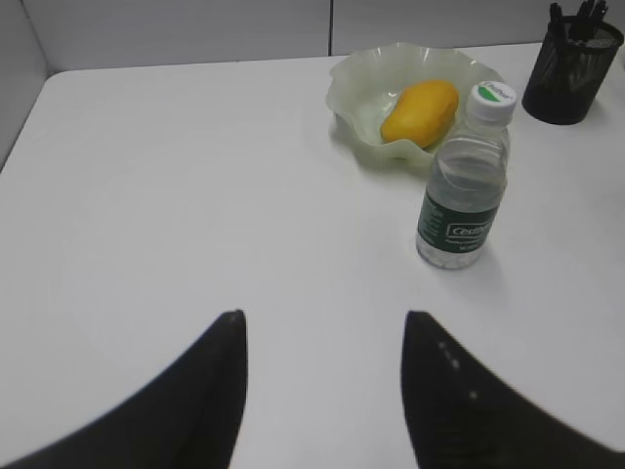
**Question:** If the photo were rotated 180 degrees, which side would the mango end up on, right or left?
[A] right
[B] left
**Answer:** [B] left

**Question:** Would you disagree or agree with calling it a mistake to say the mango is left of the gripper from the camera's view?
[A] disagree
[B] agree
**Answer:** [B] agree

